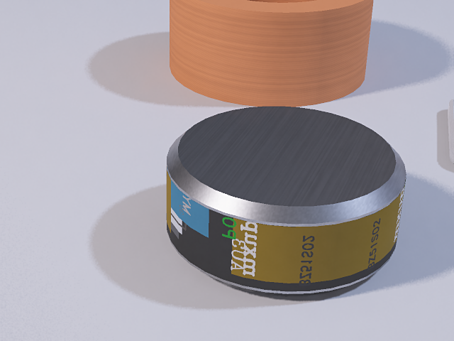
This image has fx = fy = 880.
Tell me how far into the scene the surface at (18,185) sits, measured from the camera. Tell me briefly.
The camera is 13.9 in from the surface at (18,185).
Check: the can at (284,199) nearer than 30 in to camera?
yep
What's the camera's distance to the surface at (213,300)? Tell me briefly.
Maybe 11.4 in.
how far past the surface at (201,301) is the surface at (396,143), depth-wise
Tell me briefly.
Roughly 4.2 in farther from the camera.
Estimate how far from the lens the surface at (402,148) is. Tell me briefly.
It's roughly 15.5 in from the lens.
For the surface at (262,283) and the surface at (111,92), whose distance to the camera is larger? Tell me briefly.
The surface at (111,92) is deeper.
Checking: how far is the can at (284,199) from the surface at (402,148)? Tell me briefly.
Approximately 5.1 in.
